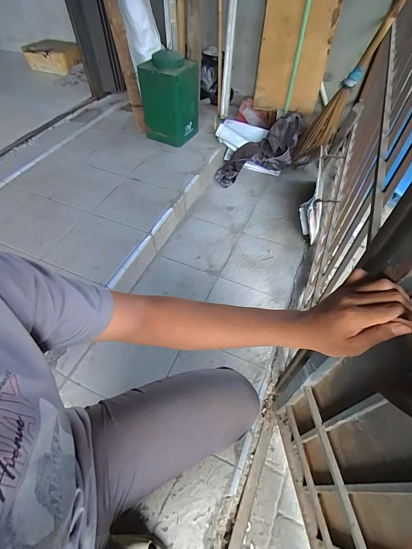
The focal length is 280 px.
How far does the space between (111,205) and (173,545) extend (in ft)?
3.71

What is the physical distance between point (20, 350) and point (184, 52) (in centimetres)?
175.1

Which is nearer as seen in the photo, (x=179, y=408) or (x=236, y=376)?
(x=179, y=408)

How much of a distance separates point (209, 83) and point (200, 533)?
1973 mm

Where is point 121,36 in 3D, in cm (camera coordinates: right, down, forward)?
(-37.7, -106.3, 123.7)

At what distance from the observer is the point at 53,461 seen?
12.66 inches

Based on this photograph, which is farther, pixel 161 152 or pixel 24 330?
pixel 161 152

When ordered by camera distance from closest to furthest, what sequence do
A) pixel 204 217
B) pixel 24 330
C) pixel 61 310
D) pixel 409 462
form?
pixel 24 330 → pixel 61 310 → pixel 409 462 → pixel 204 217

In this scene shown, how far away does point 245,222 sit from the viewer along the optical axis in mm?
1328

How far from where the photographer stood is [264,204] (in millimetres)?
1408

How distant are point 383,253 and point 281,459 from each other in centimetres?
84.6

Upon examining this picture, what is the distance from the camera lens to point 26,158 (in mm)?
1328

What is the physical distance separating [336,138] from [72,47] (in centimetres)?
162.8

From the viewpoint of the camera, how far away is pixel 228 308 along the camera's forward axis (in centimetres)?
45.0

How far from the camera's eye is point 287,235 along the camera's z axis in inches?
51.13

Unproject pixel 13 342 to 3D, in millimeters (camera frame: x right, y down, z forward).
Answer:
(-200, 71, 288)

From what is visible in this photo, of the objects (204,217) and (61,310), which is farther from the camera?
(204,217)

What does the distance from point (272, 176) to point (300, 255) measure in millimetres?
574

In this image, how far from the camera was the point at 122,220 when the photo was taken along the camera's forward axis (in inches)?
44.87

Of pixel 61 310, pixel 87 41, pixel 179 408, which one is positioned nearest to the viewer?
pixel 61 310

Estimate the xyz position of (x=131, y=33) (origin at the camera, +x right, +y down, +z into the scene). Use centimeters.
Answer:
(-35.8, -116.1, 133.7)

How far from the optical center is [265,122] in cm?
175.4

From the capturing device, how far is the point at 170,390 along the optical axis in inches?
22.61
